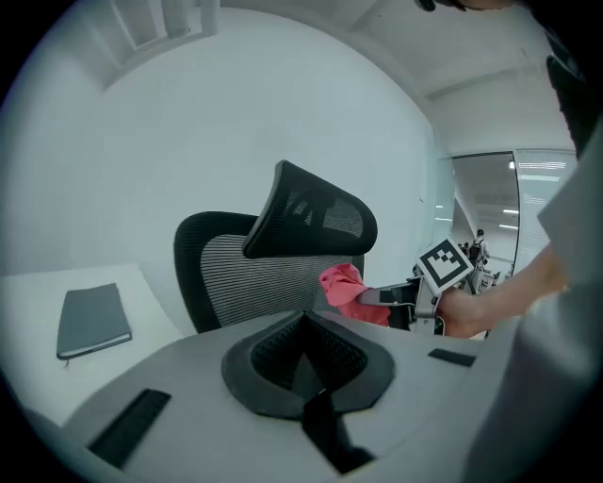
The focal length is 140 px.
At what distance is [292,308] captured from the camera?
0.935ft

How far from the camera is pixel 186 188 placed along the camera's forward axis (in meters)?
0.42

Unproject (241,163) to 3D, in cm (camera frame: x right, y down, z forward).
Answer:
(-23.8, -30.2, 49.1)

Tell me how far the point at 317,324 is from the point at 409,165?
53.34 inches

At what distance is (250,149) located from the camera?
0.49 meters

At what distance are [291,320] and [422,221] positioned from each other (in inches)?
59.00

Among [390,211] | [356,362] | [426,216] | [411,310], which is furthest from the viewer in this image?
[426,216]

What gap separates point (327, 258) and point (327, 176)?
1.470 ft

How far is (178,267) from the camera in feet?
0.51

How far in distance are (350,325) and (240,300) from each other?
0.673ft

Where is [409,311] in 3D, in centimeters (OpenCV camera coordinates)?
(16.9, 11.2, 18.1)

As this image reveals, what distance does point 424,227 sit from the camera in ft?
3.62

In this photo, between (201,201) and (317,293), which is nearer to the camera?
(317,293)

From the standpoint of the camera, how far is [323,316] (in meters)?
0.10

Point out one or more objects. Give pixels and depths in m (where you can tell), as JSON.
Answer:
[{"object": "red cloth", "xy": [340, 287], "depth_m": 0.250}, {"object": "dark green notebook", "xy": [91, 319]}]

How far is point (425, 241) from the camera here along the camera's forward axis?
114.5cm

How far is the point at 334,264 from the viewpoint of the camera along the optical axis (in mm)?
387

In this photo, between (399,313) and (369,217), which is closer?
(399,313)
